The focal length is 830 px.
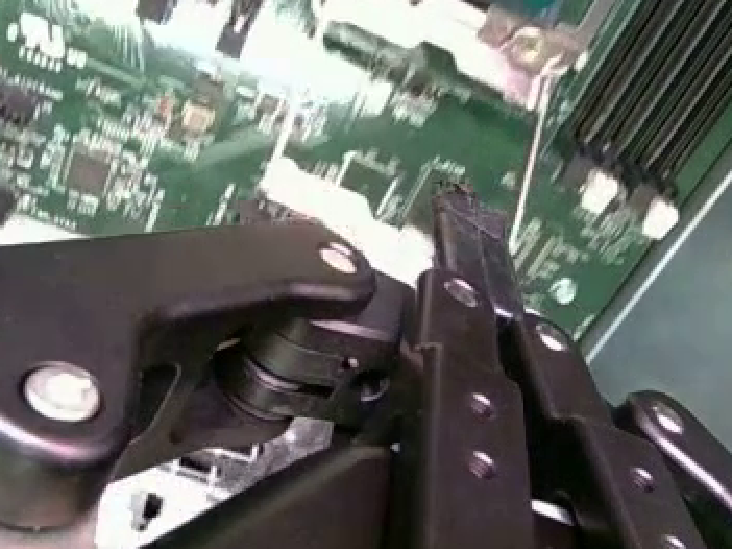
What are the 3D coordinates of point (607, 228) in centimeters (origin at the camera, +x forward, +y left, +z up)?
(24.9, -7.3, 1.4)

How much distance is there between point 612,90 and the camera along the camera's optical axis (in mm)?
221

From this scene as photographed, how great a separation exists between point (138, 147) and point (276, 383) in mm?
142

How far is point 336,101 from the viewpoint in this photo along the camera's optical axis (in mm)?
227

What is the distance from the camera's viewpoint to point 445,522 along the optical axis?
0.074 m

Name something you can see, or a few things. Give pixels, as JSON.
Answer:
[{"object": "thin wire locking lever", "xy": [530, 170]}]

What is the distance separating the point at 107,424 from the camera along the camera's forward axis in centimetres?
7.2

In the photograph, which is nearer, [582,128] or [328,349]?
[328,349]

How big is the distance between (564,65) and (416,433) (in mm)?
153

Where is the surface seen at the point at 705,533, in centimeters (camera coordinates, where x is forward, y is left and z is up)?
(11.1, -4.6, -3.5)

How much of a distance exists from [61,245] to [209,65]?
0.463ft

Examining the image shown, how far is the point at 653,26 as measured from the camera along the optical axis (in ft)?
0.697

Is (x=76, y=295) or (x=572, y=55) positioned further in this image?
(x=572, y=55)

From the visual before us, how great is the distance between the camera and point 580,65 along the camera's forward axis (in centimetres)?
21.5

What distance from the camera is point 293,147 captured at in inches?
9.22

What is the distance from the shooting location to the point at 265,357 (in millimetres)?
111

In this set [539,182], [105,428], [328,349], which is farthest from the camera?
[539,182]

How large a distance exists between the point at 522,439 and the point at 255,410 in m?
0.038
